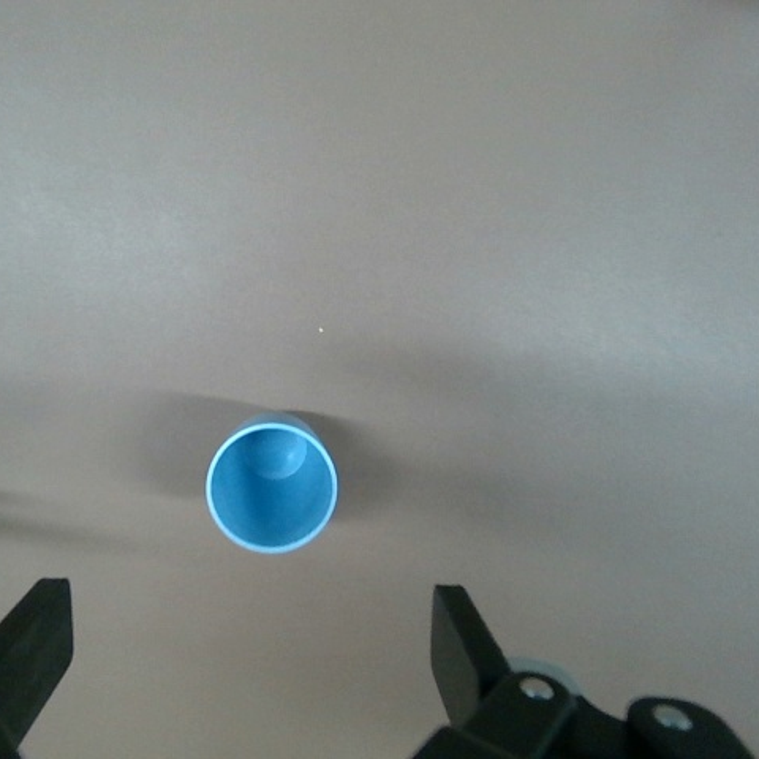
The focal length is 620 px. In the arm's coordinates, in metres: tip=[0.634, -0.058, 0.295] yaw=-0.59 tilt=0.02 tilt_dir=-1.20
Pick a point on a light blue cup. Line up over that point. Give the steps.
Light blue cup: at (271, 483)
Where the gripper would land: (271, 429)
Gap right in the picture ≈ -0.002 m
Gap up in the picture ≈ -0.040 m
Picture right, in the arm's axes = (cos(yaw), sin(yaw)) = (cos(-0.59), sin(-0.59)) = (0.831, -0.556)
Picture up, in the arm's axes = (-sin(yaw), cos(yaw)) = (0.556, 0.831)
Move = gap right * picture right + gap up * picture up = -0.002 * (0.831, -0.556) + (-0.040) * (0.556, 0.831) = (-0.024, -0.032) m
New position = tip + move = (0.634, -0.058) + (-0.024, -0.032) = (0.610, -0.090) m
Length of the move = sqrt((-0.024)^2 + (-0.032)^2) = 0.040 m
Already lined up (within 0.02 m)? 0.040 >= 0.02, so no
